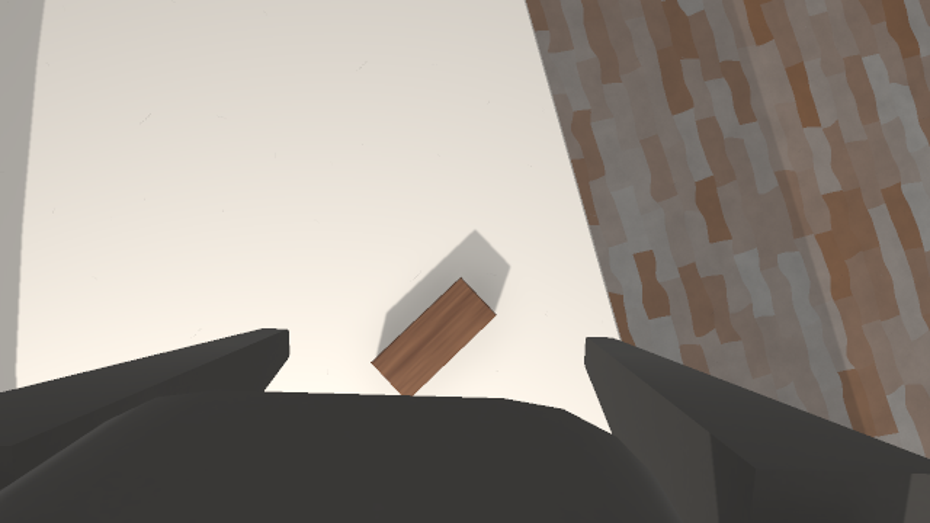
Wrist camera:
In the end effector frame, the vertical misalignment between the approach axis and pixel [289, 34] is 17.3 cm up.
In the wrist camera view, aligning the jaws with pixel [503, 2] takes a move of 3.5 cm to the right and 20.3 cm up.
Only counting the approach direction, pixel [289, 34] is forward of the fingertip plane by 35.8 cm.
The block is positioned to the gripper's left.
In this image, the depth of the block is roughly 43.4 cm.
